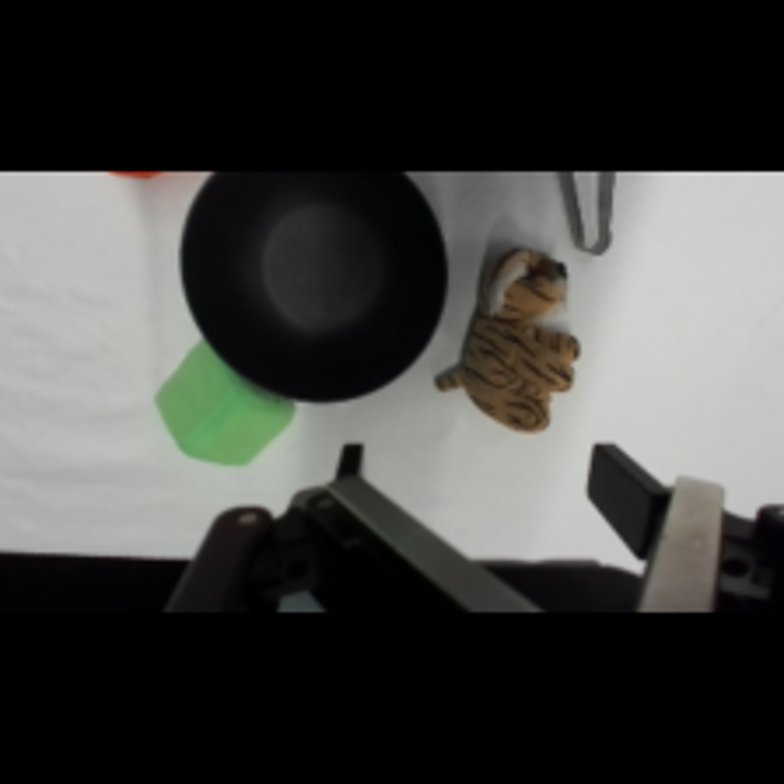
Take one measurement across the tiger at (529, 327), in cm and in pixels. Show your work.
True span ≈ 12.6 cm
Edge pixels: (486, 415), (561, 265)
Apparent span = √((561 - 486)² + (415 - 265)²) = 168 px
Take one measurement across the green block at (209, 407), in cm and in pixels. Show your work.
True span ≈ 9.8 cm
Edge pixels: (169, 379), (263, 446)
Apparent span = √((263 - 169)² + (446 - 379)²) = 115 px
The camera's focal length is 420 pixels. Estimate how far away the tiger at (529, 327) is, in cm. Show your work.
Depth = focal length · true span / apparent span = 420 · 12.6 / 168 = 31.5 cm
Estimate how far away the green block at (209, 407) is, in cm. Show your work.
Depth = focal length · true span / apparent span = 420 · 9.8 / 115 = 35.8 cm
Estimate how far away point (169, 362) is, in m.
0.364
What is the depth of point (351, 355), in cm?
35.0
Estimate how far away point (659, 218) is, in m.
0.344
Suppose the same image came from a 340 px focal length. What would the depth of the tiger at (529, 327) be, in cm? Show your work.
Depth = focal length · true span / apparent span = 340 · 12.6 / 168 = 25.5 cm
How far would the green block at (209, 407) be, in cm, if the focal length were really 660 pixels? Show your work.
Depth = focal length · true span / apparent span = 660 · 9.8 / 115 = 56.2 cm
